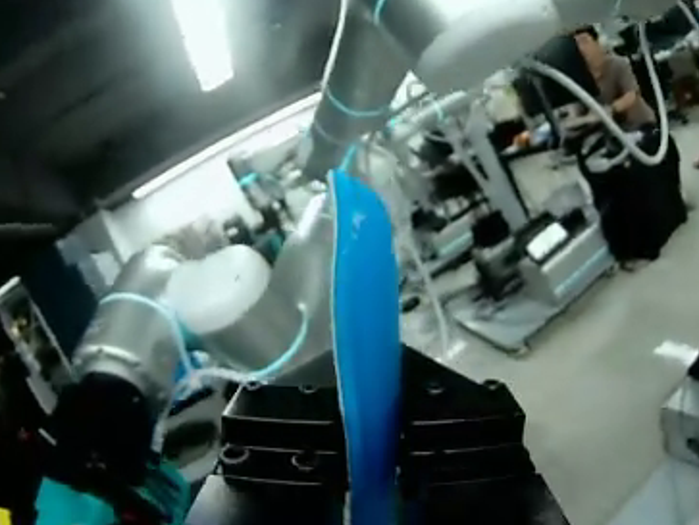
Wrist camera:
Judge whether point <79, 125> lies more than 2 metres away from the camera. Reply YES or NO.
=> YES
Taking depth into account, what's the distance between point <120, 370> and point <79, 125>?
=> Approx. 4.71 metres
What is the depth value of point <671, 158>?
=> Approx. 1.59 metres
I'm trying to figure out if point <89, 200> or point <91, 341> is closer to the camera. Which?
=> Point <91, 341>
